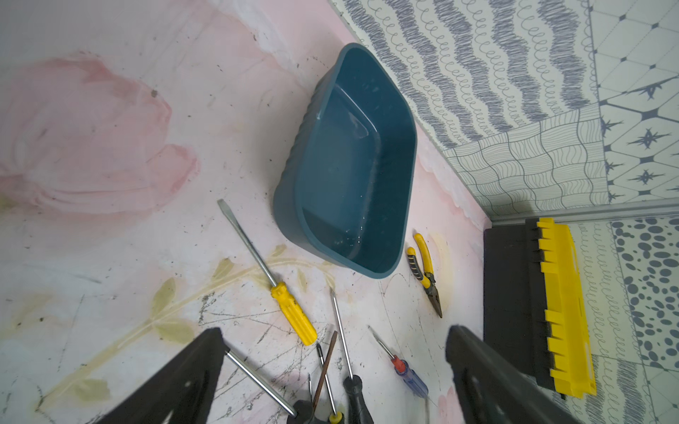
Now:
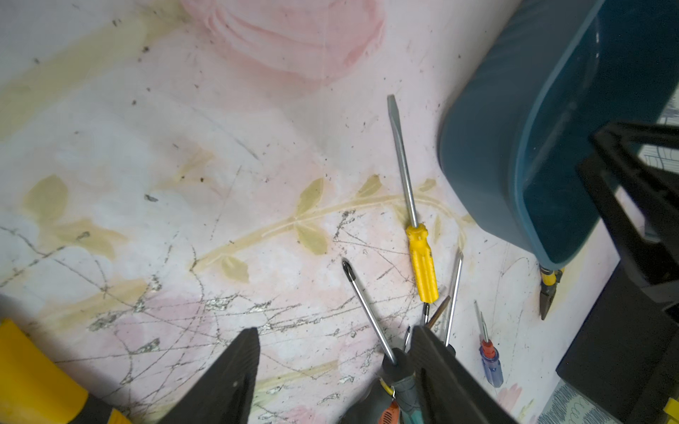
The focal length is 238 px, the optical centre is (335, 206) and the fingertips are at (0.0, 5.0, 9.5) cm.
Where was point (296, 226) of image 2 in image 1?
[155, 325]
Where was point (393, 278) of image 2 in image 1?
[274, 336]
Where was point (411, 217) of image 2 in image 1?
[270, 280]
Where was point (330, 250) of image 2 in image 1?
[198, 334]
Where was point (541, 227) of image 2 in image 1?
[392, 248]
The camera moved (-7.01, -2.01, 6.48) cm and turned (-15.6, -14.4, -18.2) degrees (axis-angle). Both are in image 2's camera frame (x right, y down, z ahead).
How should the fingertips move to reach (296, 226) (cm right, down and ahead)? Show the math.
Match in image 1: (155, 325)
Lens distortion: small
With the camera's turn undone = (155, 325) rotated by (15.6, 14.4, 18.2) degrees = (229, 202)
Disparity in x = 229 - 296 = -67 px
Pixels from centre = 229 - 335 = -106 px
Depth = (focal length * move right - pixels from centre * move ahead) / disparity = (238 * (-7.01) - (-106) * 6.48) / (-67) = (-1668.38 - (-686.88)) / (-67) = -981.5 / (-67) = 14.6 cm
Right of the camera = (x - centre x) * depth / focal length = (296 - 335) * 14.6 / 238 = -2.4 cm
Down from the camera = (y - centre y) * depth / focal length = (226 - 206) * 14.6 / 238 = 1.2 cm
From the fingertips = (right, down, depth) - fingertips = (-2.4, 1.2, 14.6) - (0.0, 5.0, 9.5) = (-2.4, -3.8, 5.1) cm
Between the fingers? no
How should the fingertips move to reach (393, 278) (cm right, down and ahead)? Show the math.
Match in image 1: (274, 336)
Lens distortion: small
With the camera's turn undone = (274, 336) rotated by (15.6, 14.4, 18.2) degrees = (314, 245)
Disparity in x = 314 - 393 = -79 px
Pixels from centre = 314 - 335 = -21 px
Depth = (focal length * move right - pixels from centre * move ahead) / disparity = (238 * (-7.01) - (-21) * 6.48) / (-79) = (-1668.38 - (-136.08)) / (-79) = -1532.3 / (-79) = 19.4 cm
Right of the camera ~ 4.7 cm
Down from the camera ~ 5.4 cm
From the fingertips = (right, down, depth) - fingertips = (4.7, 5.4, 19.4) - (0.0, 5.0, 9.5) = (4.7, 0.4, 9.9) cm
Between the fingers? no
